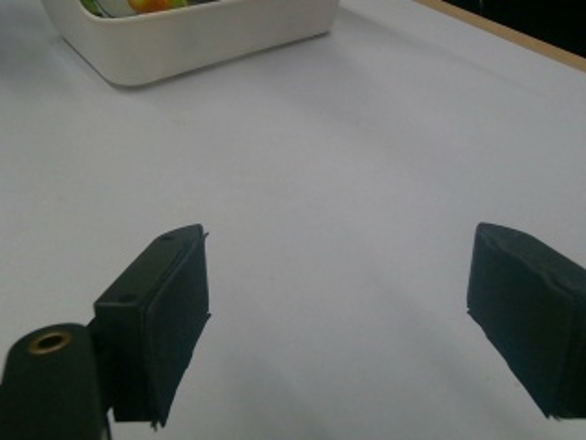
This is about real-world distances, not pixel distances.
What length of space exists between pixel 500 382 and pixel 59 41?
386mm

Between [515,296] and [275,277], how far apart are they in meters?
0.118

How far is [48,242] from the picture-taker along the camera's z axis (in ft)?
0.624

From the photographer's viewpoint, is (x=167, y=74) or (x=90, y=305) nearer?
(x=90, y=305)

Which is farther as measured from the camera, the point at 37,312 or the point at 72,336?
the point at 37,312

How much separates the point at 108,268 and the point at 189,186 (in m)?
0.063

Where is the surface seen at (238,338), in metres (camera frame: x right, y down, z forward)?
(-0.022, 0.048, 0.163)

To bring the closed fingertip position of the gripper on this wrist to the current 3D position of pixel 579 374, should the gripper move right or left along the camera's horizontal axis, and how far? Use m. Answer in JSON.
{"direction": "right", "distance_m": 0.037}

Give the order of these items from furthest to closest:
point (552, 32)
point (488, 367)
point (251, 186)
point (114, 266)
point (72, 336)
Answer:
point (552, 32) → point (251, 186) → point (114, 266) → point (488, 367) → point (72, 336)

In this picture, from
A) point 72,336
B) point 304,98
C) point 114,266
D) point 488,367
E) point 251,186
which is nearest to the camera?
point 72,336

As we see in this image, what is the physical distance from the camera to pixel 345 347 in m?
0.162

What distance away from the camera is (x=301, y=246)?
197 millimetres

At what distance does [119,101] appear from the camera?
27.4 cm

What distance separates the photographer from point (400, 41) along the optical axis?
0.375 meters

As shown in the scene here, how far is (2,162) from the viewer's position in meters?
0.226

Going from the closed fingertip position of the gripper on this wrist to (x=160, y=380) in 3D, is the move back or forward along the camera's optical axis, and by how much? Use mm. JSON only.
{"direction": "back", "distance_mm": 42}

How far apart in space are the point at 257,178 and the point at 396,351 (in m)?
0.120

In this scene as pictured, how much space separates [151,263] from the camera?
0.080 metres

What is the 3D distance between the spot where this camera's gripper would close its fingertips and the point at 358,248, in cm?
8.9

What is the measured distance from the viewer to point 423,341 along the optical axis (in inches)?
6.52

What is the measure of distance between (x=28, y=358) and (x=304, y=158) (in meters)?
0.198

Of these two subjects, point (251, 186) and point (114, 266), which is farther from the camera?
point (251, 186)

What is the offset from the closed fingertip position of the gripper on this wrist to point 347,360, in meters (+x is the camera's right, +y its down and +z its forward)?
(0.010, 0.050, 0.047)

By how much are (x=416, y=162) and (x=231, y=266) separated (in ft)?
0.449

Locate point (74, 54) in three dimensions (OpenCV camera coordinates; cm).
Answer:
(-17.1, -13.0, 31.4)

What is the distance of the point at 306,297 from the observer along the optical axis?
178 mm

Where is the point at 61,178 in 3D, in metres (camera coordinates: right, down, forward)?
(-0.127, -0.023, 0.220)
